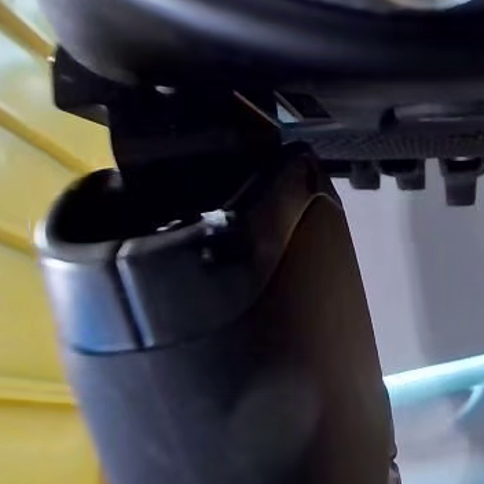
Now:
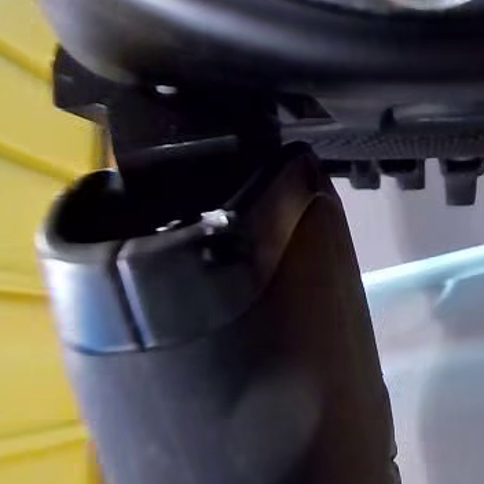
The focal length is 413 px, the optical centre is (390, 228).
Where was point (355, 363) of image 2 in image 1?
on the gripper
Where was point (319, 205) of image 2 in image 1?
on the gripper
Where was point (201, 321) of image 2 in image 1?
on the gripper
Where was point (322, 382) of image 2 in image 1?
on the gripper
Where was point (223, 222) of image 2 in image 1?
on the gripper
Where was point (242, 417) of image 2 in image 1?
on the gripper
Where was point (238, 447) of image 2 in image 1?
on the gripper
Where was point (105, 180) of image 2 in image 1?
on the gripper
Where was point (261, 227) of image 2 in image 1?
on the gripper
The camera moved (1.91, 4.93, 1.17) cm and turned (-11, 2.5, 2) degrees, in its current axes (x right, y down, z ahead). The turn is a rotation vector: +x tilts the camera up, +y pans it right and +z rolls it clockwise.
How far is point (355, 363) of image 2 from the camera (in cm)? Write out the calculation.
Same point in image 1: it moves with the camera, so can't triangulate
Depth by eye ≈ 7.1 cm
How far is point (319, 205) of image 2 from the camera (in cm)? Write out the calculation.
Same point in image 1: it moves with the camera, so can't triangulate
Depth by eye ≈ 6.8 cm
